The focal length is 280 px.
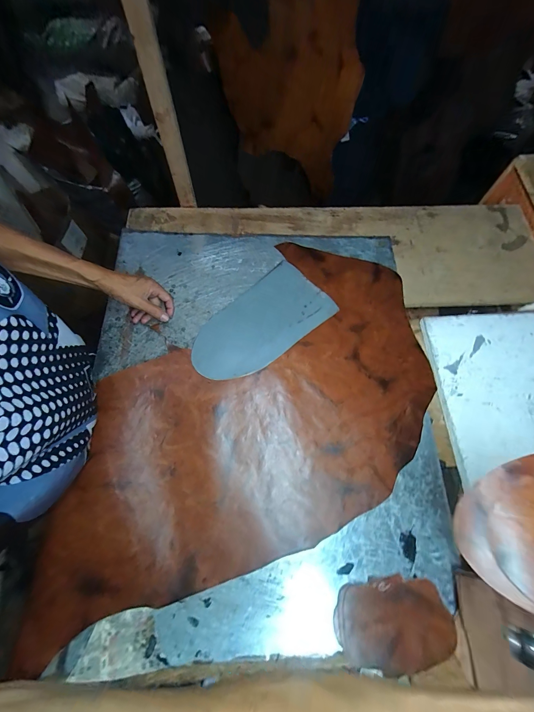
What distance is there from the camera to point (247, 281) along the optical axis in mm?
616

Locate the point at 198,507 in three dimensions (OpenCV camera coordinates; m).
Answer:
(-0.111, 0.243, 0.449)

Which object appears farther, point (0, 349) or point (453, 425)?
point (453, 425)

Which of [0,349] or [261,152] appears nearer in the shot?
[0,349]

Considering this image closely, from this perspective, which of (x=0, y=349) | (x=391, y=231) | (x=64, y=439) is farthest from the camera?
(x=391, y=231)

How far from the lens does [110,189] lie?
46.67 inches

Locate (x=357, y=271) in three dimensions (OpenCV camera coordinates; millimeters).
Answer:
(201, -189, 620)

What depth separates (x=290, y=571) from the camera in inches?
16.90

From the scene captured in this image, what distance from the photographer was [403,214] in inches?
27.26

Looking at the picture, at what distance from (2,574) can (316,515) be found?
4.630 feet

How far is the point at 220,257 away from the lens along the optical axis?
63.1 centimetres

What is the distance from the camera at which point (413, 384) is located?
1.767 feet

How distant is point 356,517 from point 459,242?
2.151ft

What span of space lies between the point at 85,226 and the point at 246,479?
1.464m

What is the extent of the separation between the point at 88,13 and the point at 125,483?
5.411 ft

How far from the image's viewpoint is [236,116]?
1.219 m

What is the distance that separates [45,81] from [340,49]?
114.3 centimetres

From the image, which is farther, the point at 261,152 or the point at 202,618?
the point at 261,152

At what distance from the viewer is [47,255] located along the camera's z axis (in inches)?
16.88

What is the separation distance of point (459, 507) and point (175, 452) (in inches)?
16.21

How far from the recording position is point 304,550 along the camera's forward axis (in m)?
0.434

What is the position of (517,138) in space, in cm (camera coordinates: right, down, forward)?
(121.2, -105.1, 134.8)

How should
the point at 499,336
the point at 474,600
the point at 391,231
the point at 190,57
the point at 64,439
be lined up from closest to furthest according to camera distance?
the point at 64,439
the point at 474,600
the point at 499,336
the point at 391,231
the point at 190,57
